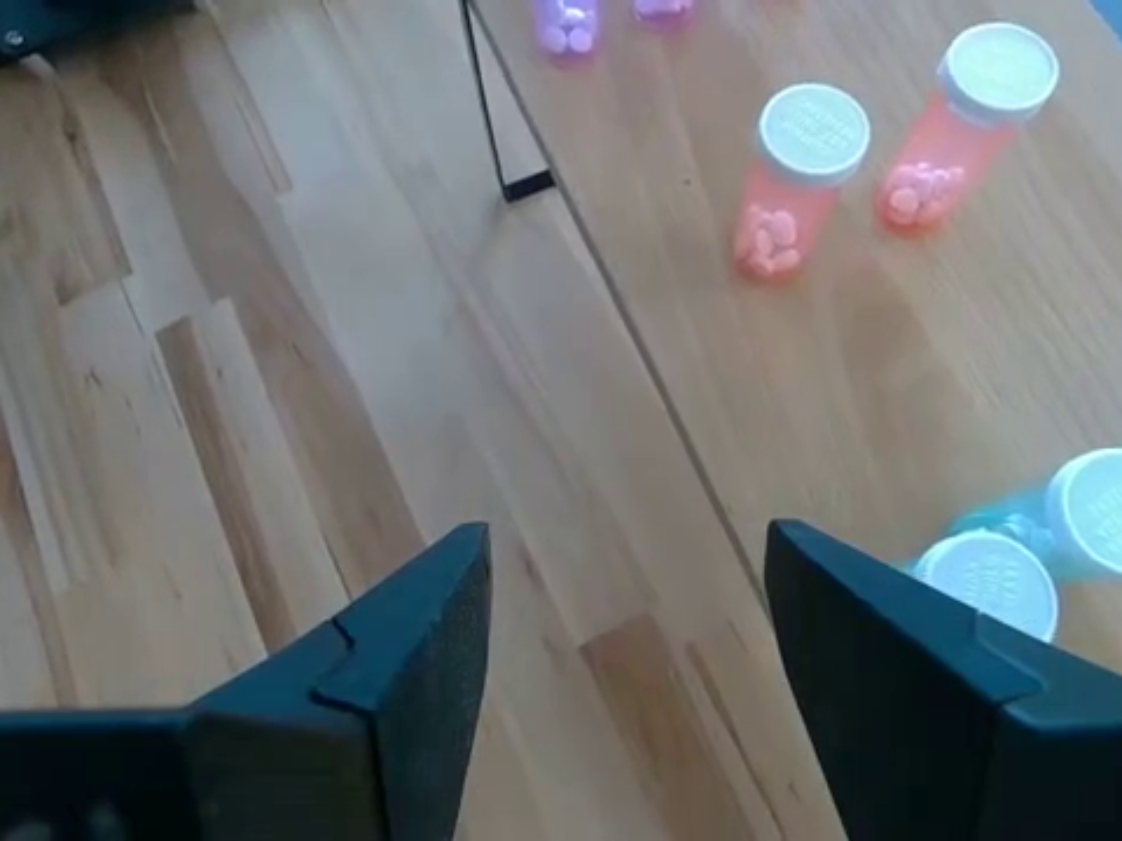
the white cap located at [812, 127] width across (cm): 3
